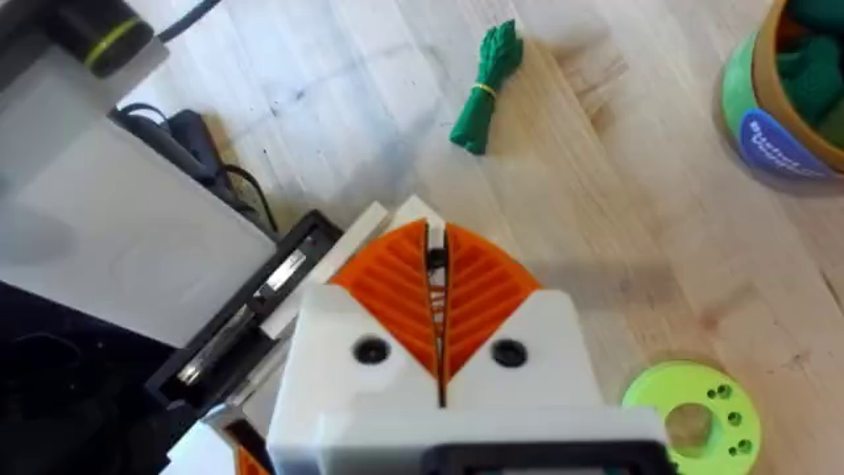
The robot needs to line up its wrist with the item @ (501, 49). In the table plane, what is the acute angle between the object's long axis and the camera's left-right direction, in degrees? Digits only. 71
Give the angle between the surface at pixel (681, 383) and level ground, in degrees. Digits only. 3
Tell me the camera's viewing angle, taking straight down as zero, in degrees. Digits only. 9
